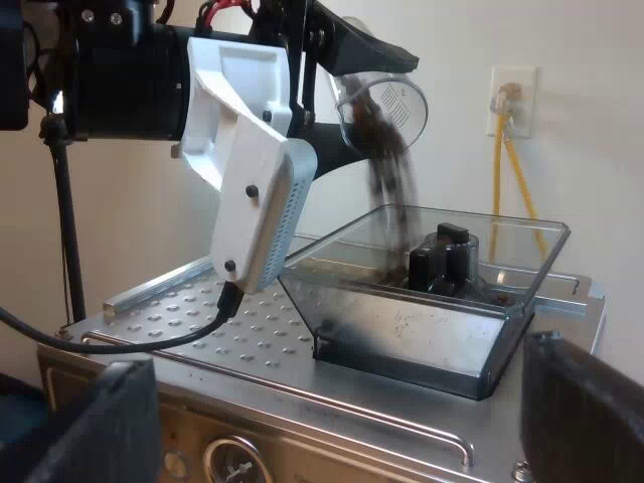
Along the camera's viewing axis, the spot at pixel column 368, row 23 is 47.6 inches out.
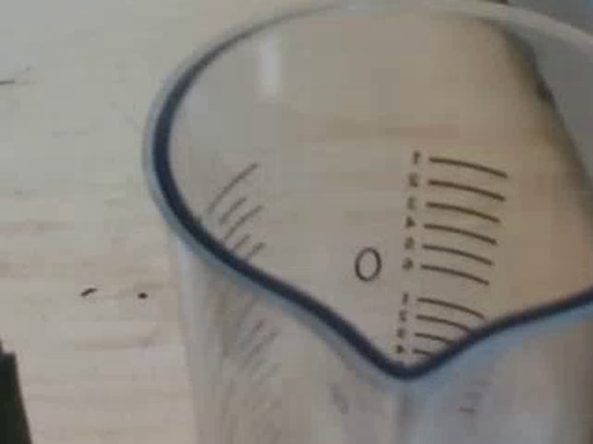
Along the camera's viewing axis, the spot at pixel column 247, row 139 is 4.9 inches out.
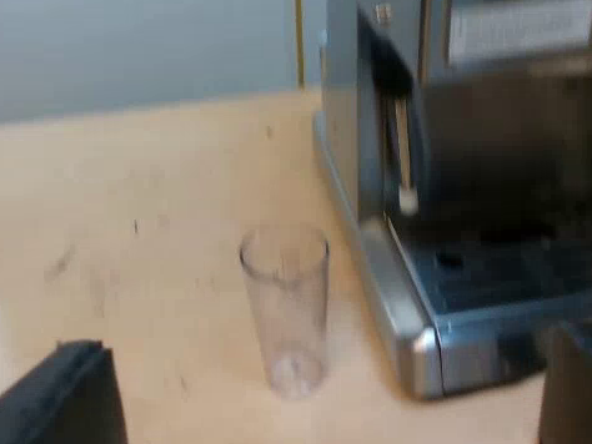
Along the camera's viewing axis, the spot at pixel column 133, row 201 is 26.4 inches out.
